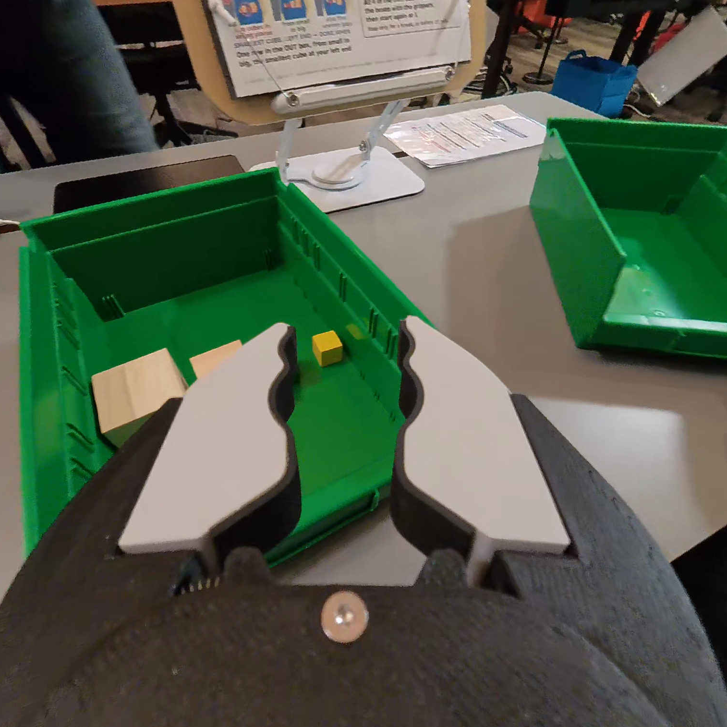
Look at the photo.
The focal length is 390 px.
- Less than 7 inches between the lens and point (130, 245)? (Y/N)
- N.
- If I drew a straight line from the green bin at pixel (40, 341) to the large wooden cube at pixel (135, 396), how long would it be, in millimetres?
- 61 millimetres.
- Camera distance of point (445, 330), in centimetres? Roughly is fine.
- 37 centimetres.
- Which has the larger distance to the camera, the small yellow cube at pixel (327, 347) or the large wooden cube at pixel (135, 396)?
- The small yellow cube.
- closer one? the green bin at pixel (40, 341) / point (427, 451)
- Point (427, 451).
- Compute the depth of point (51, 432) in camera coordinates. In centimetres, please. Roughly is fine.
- 19 centimetres.
